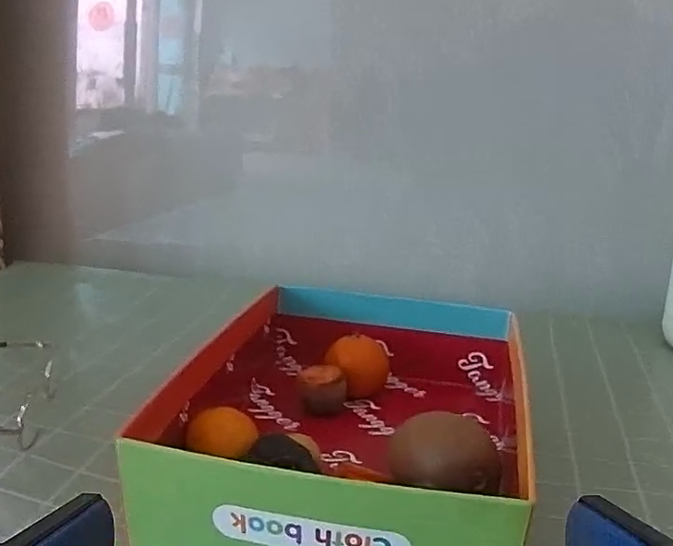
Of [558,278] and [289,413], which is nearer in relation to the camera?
[289,413]

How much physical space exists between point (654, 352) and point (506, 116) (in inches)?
10.09

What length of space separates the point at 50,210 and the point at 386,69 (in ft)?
1.383

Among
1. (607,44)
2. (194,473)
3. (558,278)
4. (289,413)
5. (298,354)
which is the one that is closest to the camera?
(194,473)

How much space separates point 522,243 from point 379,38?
241 mm

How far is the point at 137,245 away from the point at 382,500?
58.0cm

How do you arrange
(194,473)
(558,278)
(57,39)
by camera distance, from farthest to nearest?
(57,39)
(558,278)
(194,473)

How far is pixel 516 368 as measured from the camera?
0.374 m

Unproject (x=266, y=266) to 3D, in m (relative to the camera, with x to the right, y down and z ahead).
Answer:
(-0.073, -0.007, 0.720)

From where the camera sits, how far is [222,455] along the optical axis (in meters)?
0.309

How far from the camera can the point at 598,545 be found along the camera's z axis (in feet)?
0.376

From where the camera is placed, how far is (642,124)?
599 mm

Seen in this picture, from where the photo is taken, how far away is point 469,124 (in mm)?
641

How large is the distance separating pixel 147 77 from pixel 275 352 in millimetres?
388

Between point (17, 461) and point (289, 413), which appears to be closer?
point (17, 461)

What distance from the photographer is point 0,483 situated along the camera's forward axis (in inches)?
12.27

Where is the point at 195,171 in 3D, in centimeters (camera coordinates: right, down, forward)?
(-14.9, -10.9, 71.7)

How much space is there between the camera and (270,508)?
0.810 ft

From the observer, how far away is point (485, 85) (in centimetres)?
62.9

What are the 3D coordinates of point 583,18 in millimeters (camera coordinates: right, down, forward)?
(230, -243, 592)

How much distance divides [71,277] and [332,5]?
37.9cm

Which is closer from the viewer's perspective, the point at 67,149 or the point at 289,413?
the point at 289,413

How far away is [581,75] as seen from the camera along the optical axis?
60.4 centimetres
